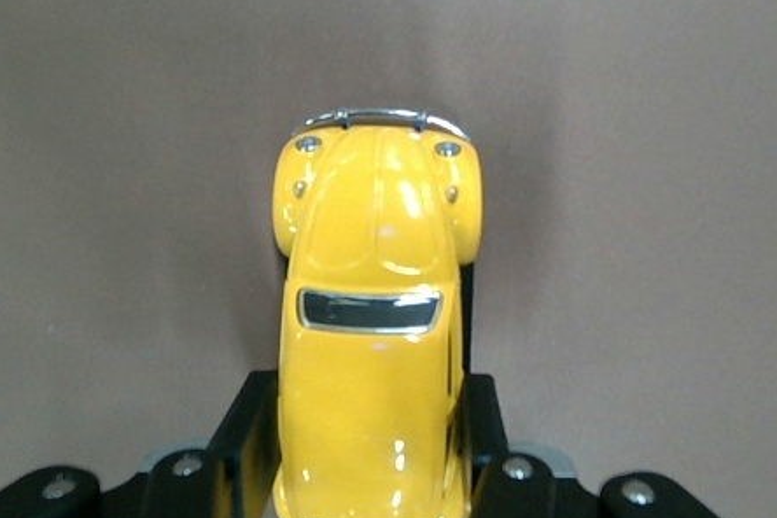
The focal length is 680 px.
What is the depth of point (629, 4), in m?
0.168
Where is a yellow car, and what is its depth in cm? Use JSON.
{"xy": [377, 188], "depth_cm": 14.2}
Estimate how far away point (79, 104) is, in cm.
16.3
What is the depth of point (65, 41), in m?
0.162
